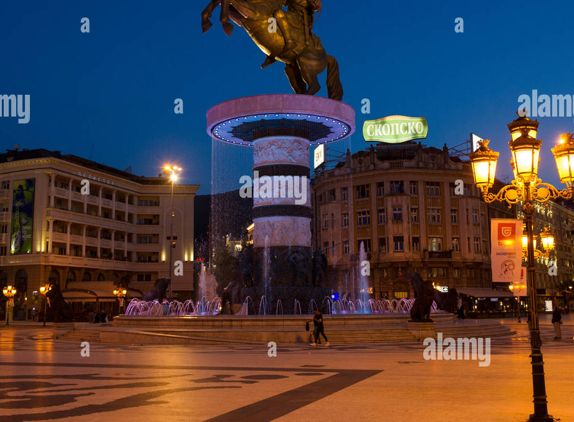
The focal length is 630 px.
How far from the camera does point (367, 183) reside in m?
70.7

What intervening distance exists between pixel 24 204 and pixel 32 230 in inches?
123

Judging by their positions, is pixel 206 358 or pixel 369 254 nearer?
pixel 206 358

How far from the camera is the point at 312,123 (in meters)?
31.5

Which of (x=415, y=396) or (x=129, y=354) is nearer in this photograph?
(x=415, y=396)

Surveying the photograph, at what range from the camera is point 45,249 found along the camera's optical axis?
213 ft

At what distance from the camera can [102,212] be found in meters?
75.4

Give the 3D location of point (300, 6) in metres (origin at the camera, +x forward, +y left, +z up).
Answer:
(31.66, -0.66, 10.30)

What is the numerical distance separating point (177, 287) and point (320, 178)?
2229cm

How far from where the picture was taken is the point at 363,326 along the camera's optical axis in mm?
27220

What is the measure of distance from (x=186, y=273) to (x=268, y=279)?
165 feet

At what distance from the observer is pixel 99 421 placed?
8448mm

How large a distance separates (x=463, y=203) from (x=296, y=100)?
146ft

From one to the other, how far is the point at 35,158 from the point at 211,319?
1940 inches

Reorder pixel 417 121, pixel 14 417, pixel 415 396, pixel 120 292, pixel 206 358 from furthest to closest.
pixel 417 121
pixel 120 292
pixel 206 358
pixel 415 396
pixel 14 417

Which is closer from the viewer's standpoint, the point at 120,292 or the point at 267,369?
the point at 267,369

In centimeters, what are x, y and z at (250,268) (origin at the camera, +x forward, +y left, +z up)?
(2994, 173, -278)

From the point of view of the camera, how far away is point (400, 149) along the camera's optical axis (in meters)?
75.9

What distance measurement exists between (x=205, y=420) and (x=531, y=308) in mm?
4934

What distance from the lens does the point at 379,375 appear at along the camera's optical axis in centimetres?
1391

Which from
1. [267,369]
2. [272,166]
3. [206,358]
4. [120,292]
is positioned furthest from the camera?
[120,292]

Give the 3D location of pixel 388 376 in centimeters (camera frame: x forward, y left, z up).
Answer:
(1367, -222, -362)

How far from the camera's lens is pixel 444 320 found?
3135cm
